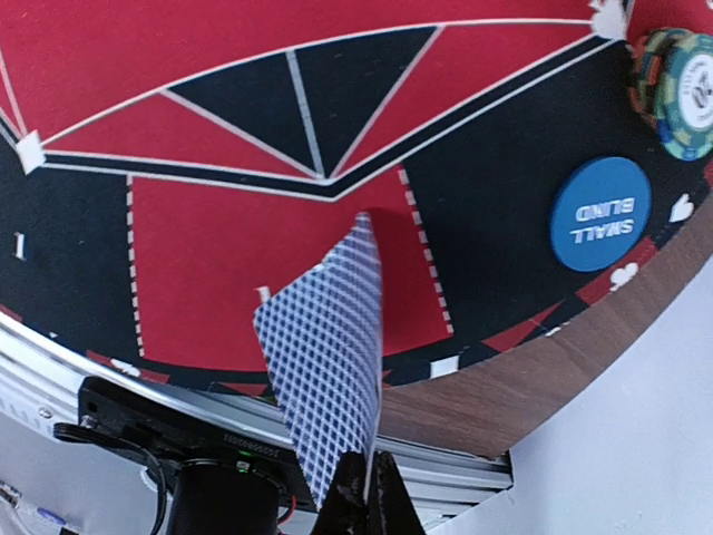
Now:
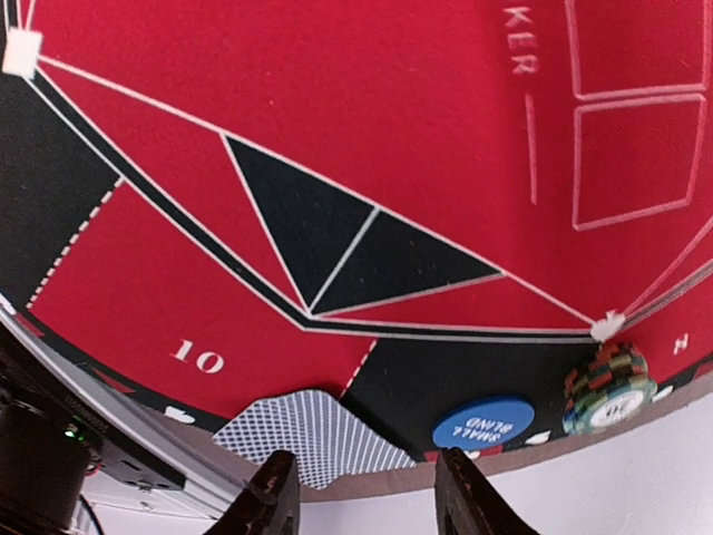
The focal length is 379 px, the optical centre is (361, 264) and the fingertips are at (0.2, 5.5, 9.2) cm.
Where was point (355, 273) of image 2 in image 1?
[324, 113]
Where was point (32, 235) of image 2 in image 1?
[106, 278]
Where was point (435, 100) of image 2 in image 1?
out of view
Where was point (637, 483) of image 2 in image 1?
out of view
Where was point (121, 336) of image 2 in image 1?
[215, 323]
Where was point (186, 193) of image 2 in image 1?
[171, 148]
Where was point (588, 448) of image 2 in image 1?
out of view
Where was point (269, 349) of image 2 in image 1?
[324, 244]
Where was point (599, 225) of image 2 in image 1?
out of view
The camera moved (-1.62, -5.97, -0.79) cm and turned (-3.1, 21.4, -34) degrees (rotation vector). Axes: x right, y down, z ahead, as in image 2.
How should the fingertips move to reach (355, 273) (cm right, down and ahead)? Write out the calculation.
In image 1: (324, 113)
Lens distortion: small
Corrected for the turn = (324, 113) rotated by (3.1, -21.4, 34) degrees = (286, 42)
Disparity in y = 42 - 273 = -231 px
Pixels from centre = 42 - 264 = -222 px
Depth = (focal length × move down - pixels from centre × move ahead) / disparity = (379 × (-5.97) - (-222) × (-0.79)) / (-231) = (-2262.63 - 175.38) / (-231) = -2438.01 / (-231) = 10.6 cm
Right of the camera = (x - centre x) × depth / focal length = (355 - 361) × 10.6 / 379 = -0.2 cm
Down from the camera = (y - centre y) × depth / focal length = (273 - 264) × 10.6 / 379 = 0.3 cm
Offset = (right, down, depth) - fingertips = (-0.2, 0.3, 10.6) - (0.2, 5.5, 9.2) = (-0.4, -5.2, 1.4) cm
If I closed now, would that point be between the fingertips? no
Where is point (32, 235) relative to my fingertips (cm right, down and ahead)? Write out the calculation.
In image 1: (106, 278)
Lens distortion: too large to triangulate
Depth by eye ≈ 8.9 cm
Right of the camera ≈ -10.6 cm
Down from the camera ≈ -0.9 cm
Offset = (right, down, depth) - fingertips = (-10.6, -0.9, 8.9) - (0.2, 5.5, 9.2) = (-10.8, -6.4, -0.3) cm
If I closed now, would that point be between the fingertips? no
